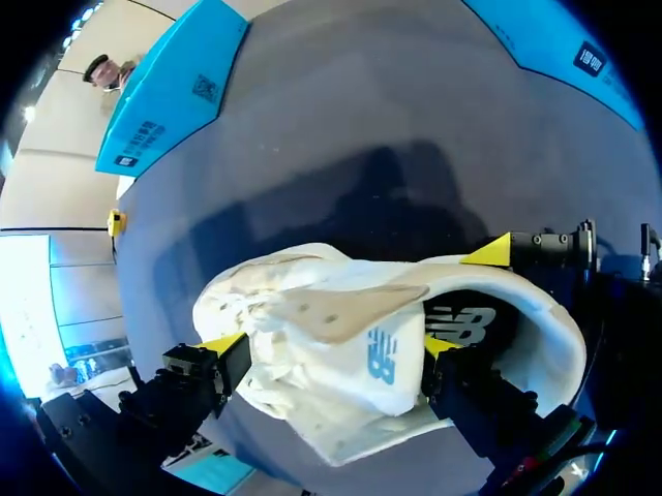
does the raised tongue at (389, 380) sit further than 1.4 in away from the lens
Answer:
Yes
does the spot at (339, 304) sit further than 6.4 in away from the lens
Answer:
No
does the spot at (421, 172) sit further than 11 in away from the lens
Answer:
No
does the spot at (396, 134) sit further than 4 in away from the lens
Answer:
Yes
